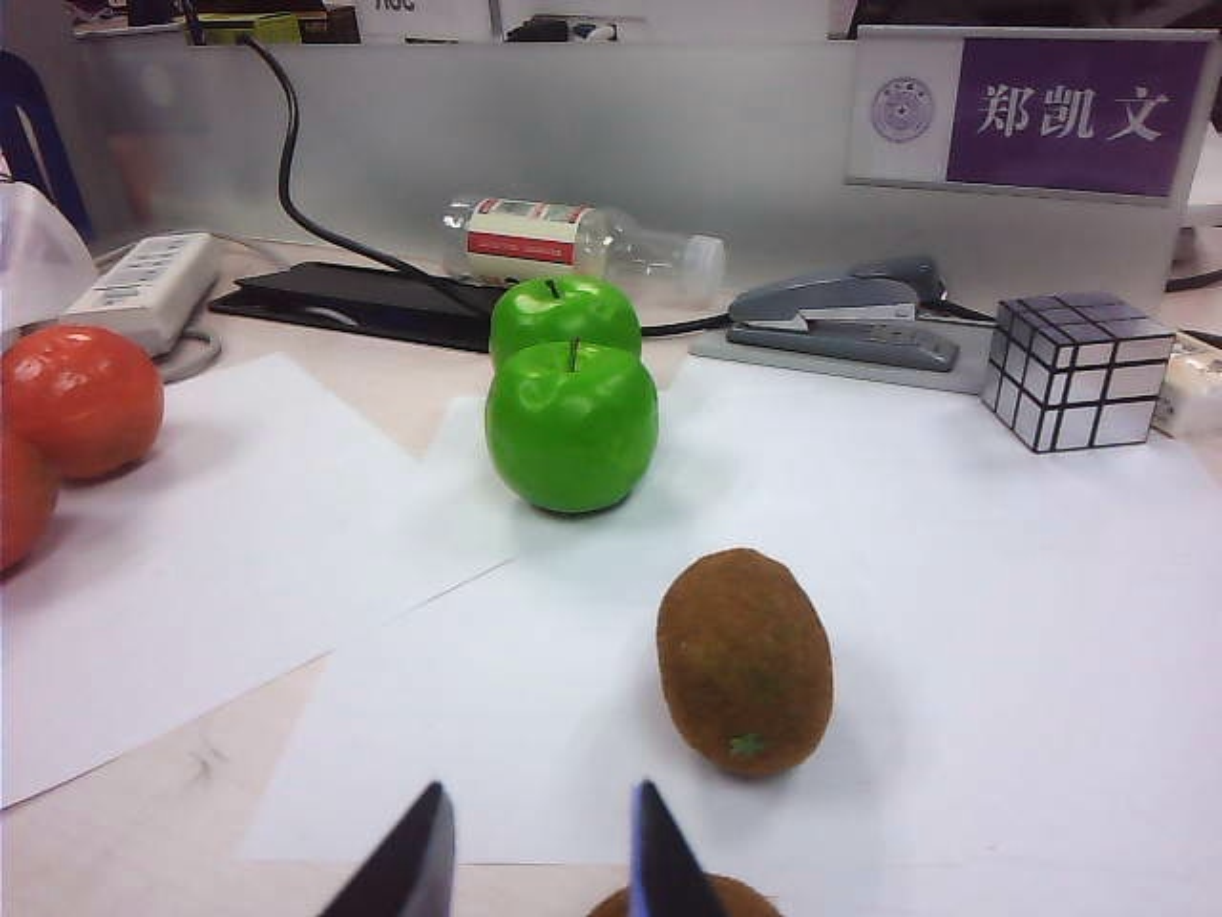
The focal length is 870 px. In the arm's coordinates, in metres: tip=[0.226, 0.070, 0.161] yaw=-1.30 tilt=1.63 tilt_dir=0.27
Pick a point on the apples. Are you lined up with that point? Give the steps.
Apples: at (569, 426)
Going straight down, the gripper lands: below the image
Offset right in the image ≈ -0.023 m
Offset up in the image ≈ 0.258 m
Image right, in the arm's axes = (cos(yaw), sin(yaw)) = (cos(-1.30), sin(-1.30)) = (0.267, -0.964)
Image up, in the arm's axes = (-sin(yaw), cos(yaw)) = (0.964, 0.267)
Move = offset right × image right + offset up × image up = -0.023 × (0.267, -0.964) + 0.258 × (0.964, 0.267) = (0.243, 0.091) m
Goal = tip + move = (0.226, 0.070) + (0.243, 0.091) = (0.469, 0.161) m
Length of the move = √(0.243² + 0.091²) = 0.259 m
Lined up (within 0.02 m)? 0.259 ≥ 0.02, so no
